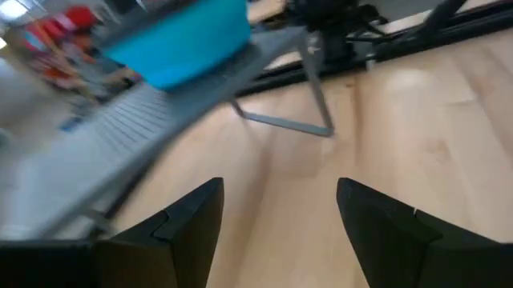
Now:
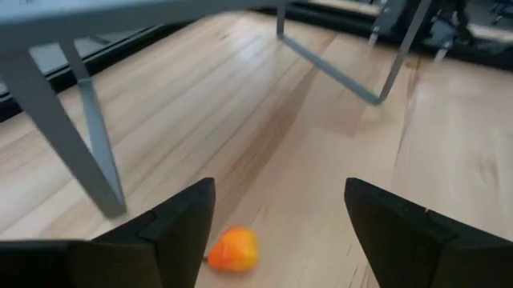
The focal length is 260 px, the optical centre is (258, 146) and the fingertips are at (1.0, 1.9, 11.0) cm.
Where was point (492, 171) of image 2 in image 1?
[443, 149]
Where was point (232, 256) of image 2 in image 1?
out of view
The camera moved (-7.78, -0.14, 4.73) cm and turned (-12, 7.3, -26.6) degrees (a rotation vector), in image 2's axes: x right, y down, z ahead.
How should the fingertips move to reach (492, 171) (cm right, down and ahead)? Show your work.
Same point in image 1: (443, 149)
Lens distortion: small
With the camera's turn undone = (443, 149) rotated by (12, -7.3, 26.6) degrees = (389, 167)
Parallax in x = 389 − 492 = -103 px
Pixels from centre = 389 − 258 = 131 px
Depth = (focal length × move right − pixels from centre × move ahead) ÷ parallax = (260 × (-7.78) − 131 × 4.73) ÷ (-103) = (-2022.8 − 619.63) ÷ (-103) = -2642.43 ÷ (-103) = 25.7 cm
Right of the camera ≈ 23.4 cm
Down from the camera ≈ 2.5 cm
Offset = (right, down, depth) − fingertips = (23.4, 2.5, 25.7) − (1.0, 1.9, 11.0) = (22.4, 0.6, 14.7) cm
Would closing now pinch that exact spot? no
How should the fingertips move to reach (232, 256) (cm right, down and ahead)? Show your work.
Same point in image 1: out of view, so can't triangulate
Depth by eye ≈ 16.9 cm
Right of the camera = (x − centre x) × depth ÷ focal length = (232 − 258) × 16.9 ÷ 260 = -1.7 cm
Down from the camera = (y − centre y) × depth ÷ focal length = (256 − 146) × 16.9 ÷ 260 = 7.1 cm
Offset = (right, down, depth) − fingertips = (-1.7, 7.1, 16.9) − (1.0, 1.9, 11.0) = (-2.7, 5.2, 5.9) cm
Would closing now pinch that exact spot? no
